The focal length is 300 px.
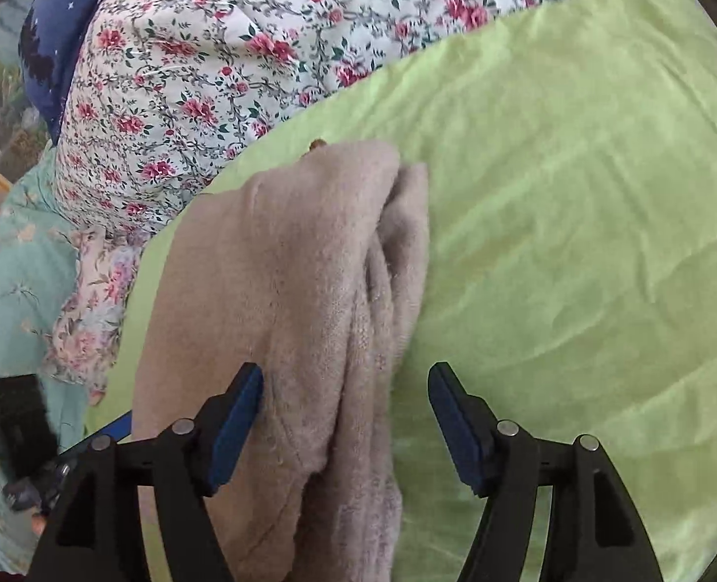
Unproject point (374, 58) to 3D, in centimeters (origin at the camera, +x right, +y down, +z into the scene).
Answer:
(1.9, -24.3, 25.1)

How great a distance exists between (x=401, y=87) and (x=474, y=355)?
225 millimetres

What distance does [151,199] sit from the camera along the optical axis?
44.5cm

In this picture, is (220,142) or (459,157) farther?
(220,142)

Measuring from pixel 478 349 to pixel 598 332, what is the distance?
51 mm

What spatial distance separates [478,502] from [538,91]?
0.216 m

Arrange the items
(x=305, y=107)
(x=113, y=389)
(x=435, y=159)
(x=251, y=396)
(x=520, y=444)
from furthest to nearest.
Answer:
(x=113, y=389), (x=305, y=107), (x=435, y=159), (x=251, y=396), (x=520, y=444)

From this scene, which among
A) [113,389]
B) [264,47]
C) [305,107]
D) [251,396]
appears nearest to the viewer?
[251,396]

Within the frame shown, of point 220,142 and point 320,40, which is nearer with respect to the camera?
point 320,40

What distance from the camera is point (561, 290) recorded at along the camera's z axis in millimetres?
102

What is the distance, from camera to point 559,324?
98mm

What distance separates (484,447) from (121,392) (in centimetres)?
61.5

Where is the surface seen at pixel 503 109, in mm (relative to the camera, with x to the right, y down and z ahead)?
(88, -108, 143)

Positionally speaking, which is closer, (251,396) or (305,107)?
(251,396)

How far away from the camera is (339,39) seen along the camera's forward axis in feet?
0.750

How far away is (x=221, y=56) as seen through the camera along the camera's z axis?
0.237 metres

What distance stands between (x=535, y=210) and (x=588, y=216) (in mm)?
26

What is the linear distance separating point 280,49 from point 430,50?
150 millimetres

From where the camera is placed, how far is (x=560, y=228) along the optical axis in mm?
109

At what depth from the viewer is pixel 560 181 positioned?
0.114m

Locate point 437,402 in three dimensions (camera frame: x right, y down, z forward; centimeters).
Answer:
(2.8, 3.9, 9.9)

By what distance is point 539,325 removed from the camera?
0.103 metres

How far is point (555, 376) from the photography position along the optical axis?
9.2 centimetres
